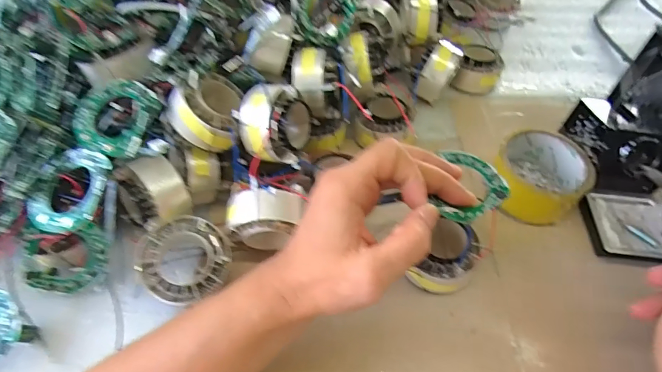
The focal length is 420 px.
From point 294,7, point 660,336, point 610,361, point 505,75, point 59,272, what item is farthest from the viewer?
point 505,75

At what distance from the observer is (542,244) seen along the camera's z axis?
0.397 m

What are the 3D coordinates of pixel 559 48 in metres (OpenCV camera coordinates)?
(0.330, -0.198, 0.596)

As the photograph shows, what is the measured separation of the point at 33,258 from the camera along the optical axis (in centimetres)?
34.2

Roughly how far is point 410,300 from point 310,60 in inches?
9.11

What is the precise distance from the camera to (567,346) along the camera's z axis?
33.1 cm

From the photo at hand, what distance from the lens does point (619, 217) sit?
1.293ft

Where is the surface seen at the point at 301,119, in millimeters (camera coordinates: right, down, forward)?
(-26, -60, 380)

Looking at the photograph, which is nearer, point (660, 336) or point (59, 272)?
point (660, 336)

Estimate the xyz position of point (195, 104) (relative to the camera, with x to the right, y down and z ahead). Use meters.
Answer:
(-0.108, -0.066, 0.338)

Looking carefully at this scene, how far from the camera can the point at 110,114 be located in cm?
36.4

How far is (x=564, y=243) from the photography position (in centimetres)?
39.5

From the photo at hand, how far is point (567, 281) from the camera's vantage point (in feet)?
1.207

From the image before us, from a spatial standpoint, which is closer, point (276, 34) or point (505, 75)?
point (276, 34)

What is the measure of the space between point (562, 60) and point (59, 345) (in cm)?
65.9

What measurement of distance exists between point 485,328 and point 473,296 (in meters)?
0.026

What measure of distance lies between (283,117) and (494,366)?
262mm

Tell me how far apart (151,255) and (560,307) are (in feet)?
1.089

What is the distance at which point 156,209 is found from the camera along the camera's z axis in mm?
341

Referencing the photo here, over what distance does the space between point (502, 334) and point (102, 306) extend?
12.79 inches

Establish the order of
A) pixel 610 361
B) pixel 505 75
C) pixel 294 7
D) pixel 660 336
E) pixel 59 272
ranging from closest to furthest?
1. pixel 660 336
2. pixel 610 361
3. pixel 59 272
4. pixel 294 7
5. pixel 505 75

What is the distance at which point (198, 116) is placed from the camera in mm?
338

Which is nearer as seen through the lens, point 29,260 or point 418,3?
point 29,260
